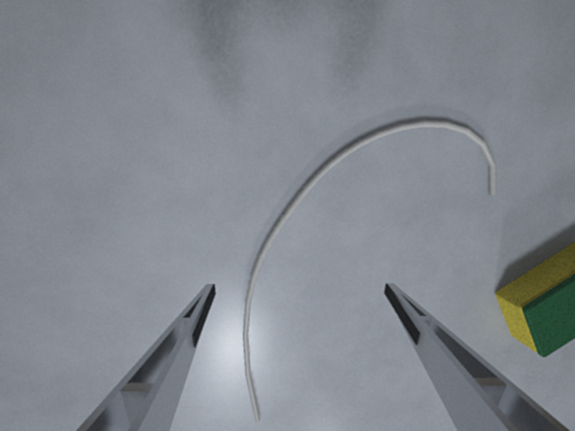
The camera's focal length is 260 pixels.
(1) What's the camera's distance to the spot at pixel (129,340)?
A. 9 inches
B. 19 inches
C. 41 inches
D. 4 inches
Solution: A
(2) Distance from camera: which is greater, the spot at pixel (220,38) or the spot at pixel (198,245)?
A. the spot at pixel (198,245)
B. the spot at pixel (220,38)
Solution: A
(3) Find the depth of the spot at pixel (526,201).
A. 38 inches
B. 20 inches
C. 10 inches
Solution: C
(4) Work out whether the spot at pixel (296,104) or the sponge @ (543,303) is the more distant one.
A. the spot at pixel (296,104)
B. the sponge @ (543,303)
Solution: B
